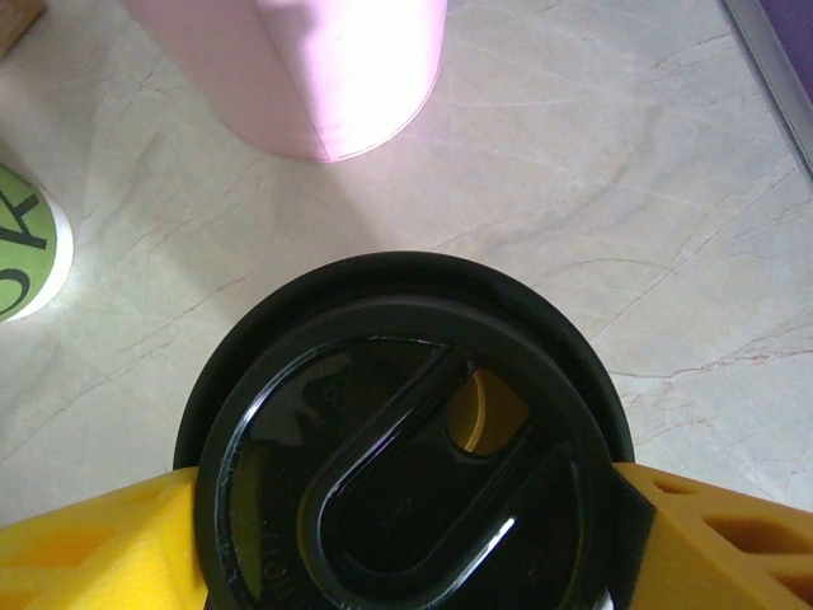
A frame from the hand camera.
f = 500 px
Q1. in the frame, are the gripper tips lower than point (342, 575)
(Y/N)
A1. N

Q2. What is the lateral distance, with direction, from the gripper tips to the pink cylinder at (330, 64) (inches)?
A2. left 0.8

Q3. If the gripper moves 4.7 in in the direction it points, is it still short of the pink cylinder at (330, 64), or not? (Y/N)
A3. N

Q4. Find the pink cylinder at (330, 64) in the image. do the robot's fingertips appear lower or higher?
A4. lower

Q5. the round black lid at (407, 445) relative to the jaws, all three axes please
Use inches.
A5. left 0.0, up 0.5 and back 0.0

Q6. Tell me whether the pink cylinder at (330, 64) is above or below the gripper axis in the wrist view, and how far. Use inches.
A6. up 2.8

